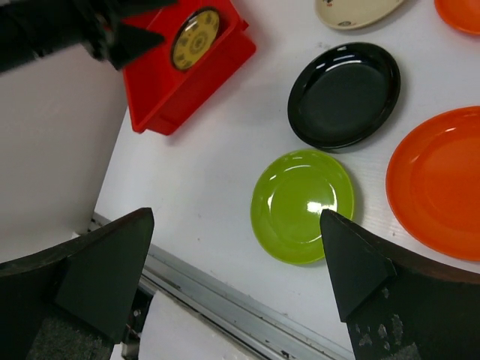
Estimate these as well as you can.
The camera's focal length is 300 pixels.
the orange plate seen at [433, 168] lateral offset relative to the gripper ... right 20.3 cm
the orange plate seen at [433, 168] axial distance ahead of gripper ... 12.7 cm
